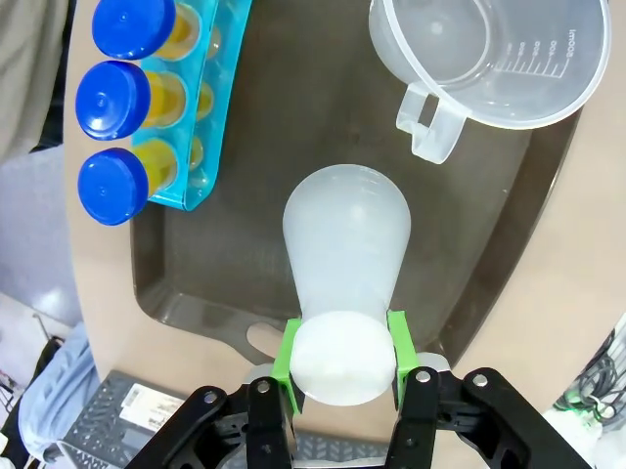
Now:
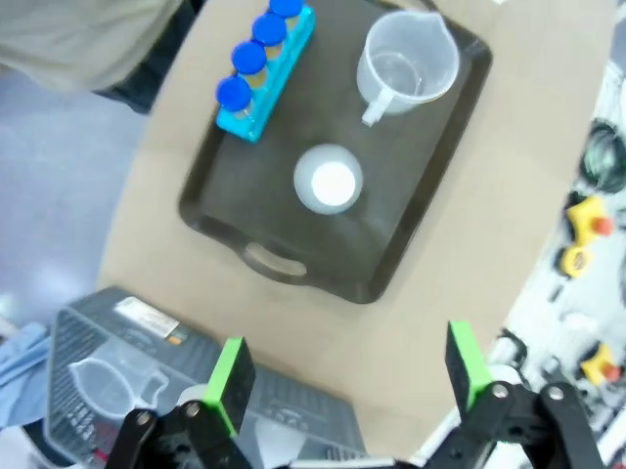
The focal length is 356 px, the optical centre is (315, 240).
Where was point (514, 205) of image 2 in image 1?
out of view
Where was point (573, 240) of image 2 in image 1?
out of view
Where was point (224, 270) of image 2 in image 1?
[230, 351]
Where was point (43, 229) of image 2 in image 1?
[62, 229]
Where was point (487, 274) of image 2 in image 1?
[588, 301]
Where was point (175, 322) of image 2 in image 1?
hidden
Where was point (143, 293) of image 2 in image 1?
[145, 376]
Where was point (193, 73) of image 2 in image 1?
hidden
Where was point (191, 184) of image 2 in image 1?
[142, 271]
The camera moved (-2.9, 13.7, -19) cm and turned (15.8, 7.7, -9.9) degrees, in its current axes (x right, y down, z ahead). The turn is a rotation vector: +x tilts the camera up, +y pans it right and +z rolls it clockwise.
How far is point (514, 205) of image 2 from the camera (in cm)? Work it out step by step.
Same point in image 1: out of view, so can't triangulate
Depth: about 45.5 cm
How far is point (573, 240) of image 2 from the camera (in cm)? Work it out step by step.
Same point in image 1: out of view, so can't triangulate
Depth: about 60.1 cm
